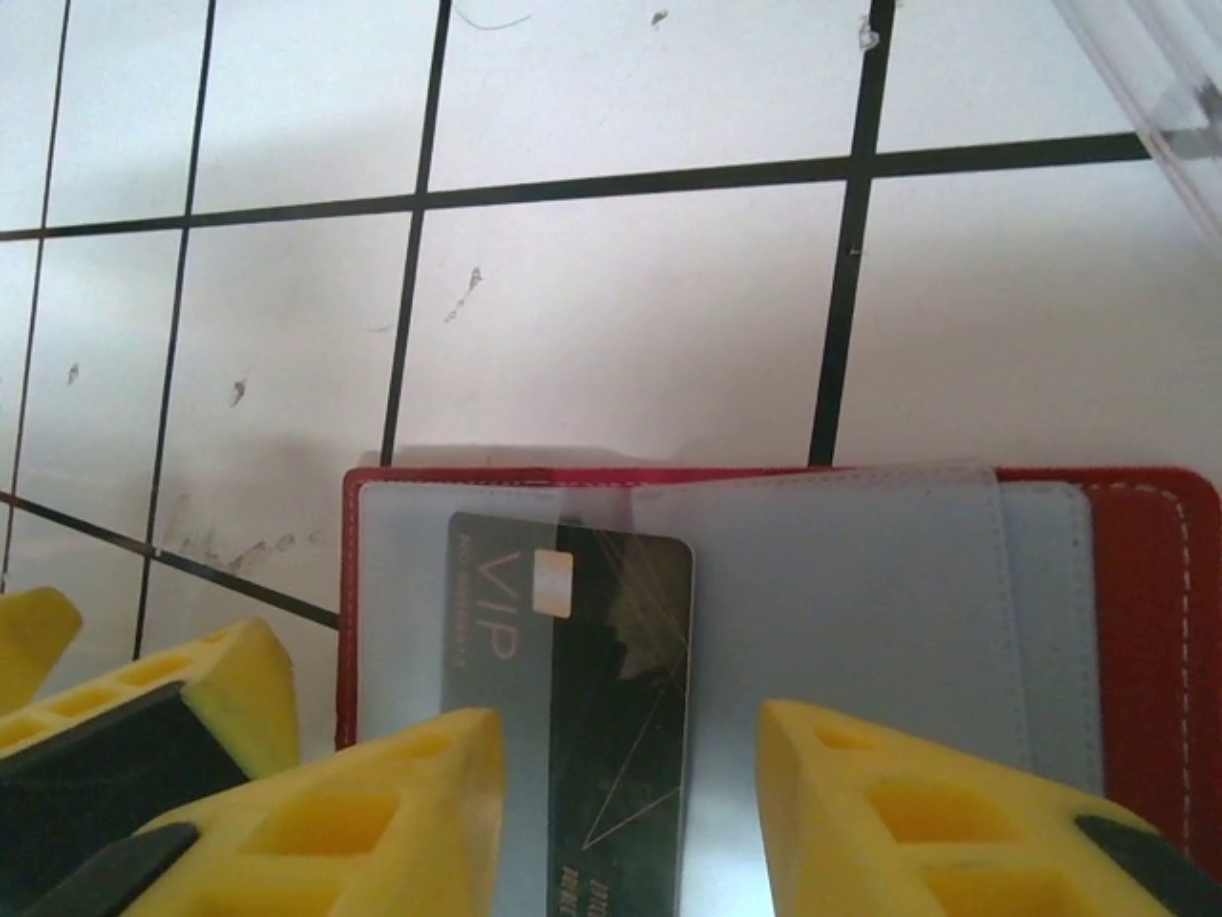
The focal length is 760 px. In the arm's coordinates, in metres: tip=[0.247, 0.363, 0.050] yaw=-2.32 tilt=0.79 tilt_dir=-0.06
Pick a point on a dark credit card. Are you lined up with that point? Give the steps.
Dark credit card: pixel (566, 616)
Where the gripper would land if it went straight down: (734, 700)
Gap right in the image ≈ -0.031 m
Gap up in the image ≈ 0.013 m
Image right, in the arm's axes = (cos(yaw), sin(yaw)) = (cos(-2.32), sin(-2.32)) = (-0.681, -0.732)
Image up, in the arm's axes = (-sin(yaw), cos(yaw)) = (0.732, -0.681)
Move = gap right × image right + gap up × image up = -0.031 × (-0.681, -0.732) + 0.013 × (0.732, -0.681) = (0.031, 0.014) m
Goal = tip + move = (0.247, 0.363) + (0.031, 0.014) = (0.278, 0.377) m
Distance to move = √(0.031² + 0.014²) = 0.034 m
Lined up (within 0.02 m)? 0.034 ≥ 0.02, so no
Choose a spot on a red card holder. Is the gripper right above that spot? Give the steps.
Red card holder: pixel (1156, 516)
Where the gripper would land if it went straight down: (734, 700)
Gap right in the image ≈ 0.058 m
Gap up in the image ≈ 0.026 m
Image right, in the arm's axes = (cos(yaw), sin(yaw)) = (cos(-2.32), sin(-2.32)) = (-0.681, -0.732)
Image up, in the arm's axes = (-sin(yaw), cos(yaw)) = (0.732, -0.681)
Move = gap right × image right + gap up × image up = 0.058 × (-0.681, -0.732) + 0.026 × (0.732, -0.681) = (-0.020, -0.060) m
Goal = tip + move = (0.247, 0.363) + (-0.020, -0.060) = (0.227, 0.303) m
Distance to move = √((-0.020)² + (-0.060)²) = 0.063 m
Lined up (within 0.02 m)? 0.063 ≥ 0.02, so no
